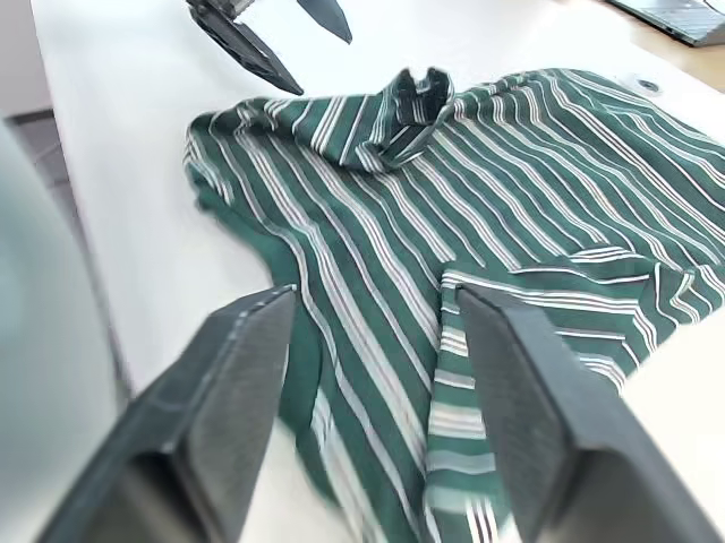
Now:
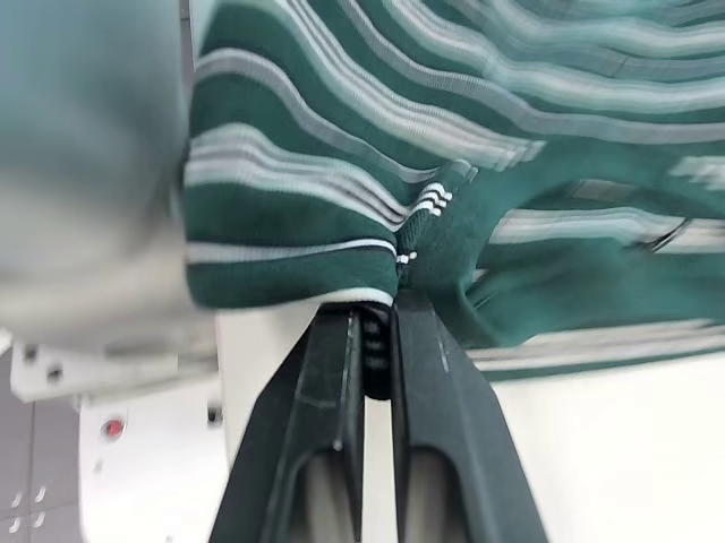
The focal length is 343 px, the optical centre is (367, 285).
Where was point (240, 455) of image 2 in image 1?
on the gripper
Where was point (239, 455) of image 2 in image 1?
on the gripper
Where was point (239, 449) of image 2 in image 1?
on the gripper
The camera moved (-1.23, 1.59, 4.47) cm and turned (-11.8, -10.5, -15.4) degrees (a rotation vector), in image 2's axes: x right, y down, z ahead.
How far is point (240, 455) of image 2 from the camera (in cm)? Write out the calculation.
In image 1: it moves with the camera, so can't triangulate
Depth ≈ 5.4 cm
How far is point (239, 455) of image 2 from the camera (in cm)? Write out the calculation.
In image 1: it moves with the camera, so can't triangulate
Depth ≈ 5.4 cm
